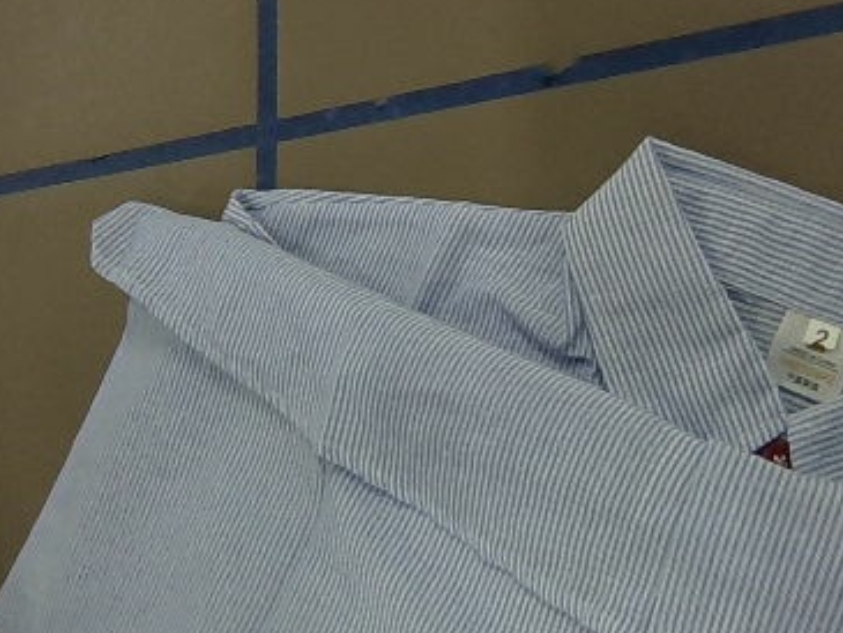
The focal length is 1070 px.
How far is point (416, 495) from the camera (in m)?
0.380
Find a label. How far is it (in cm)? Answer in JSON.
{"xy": [814, 354], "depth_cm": 33.0}
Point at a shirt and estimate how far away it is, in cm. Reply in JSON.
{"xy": [419, 604], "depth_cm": 37.7}
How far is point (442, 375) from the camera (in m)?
0.376
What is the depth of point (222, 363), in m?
0.416
